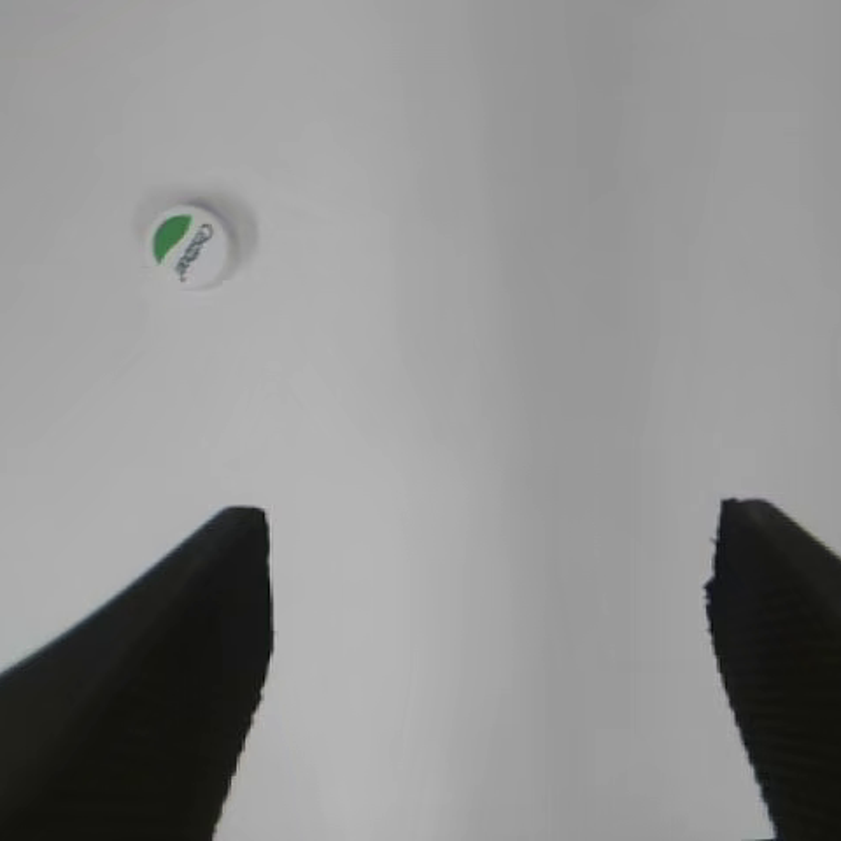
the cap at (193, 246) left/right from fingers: Left 0.106 m.
